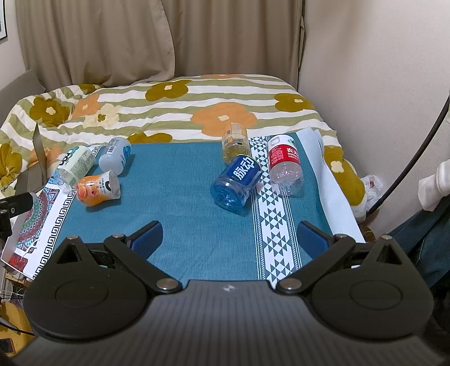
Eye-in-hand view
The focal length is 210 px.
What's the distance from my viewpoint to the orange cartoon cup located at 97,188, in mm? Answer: 343 millimetres.
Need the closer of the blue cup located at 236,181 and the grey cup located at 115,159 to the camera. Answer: The blue cup.
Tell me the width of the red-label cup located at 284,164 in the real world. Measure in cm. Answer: 6.2 centimetres.
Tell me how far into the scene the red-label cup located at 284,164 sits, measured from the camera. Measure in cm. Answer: 37.4 centimetres.
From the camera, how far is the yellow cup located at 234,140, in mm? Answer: 422 millimetres.
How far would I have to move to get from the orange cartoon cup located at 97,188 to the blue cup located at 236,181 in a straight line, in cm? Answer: 26.2 centimetres.
